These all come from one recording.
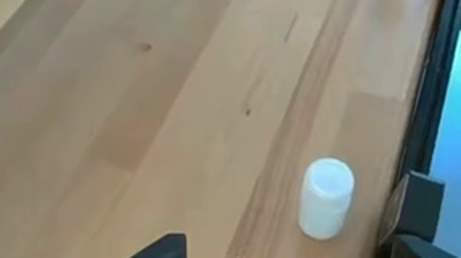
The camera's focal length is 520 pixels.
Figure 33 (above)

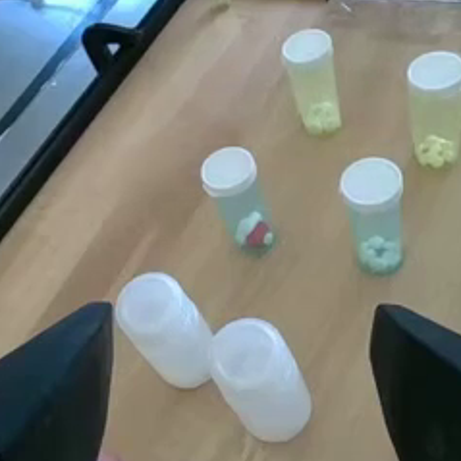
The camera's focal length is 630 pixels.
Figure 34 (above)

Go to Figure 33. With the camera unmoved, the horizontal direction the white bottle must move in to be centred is left.
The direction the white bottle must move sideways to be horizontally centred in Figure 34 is right.
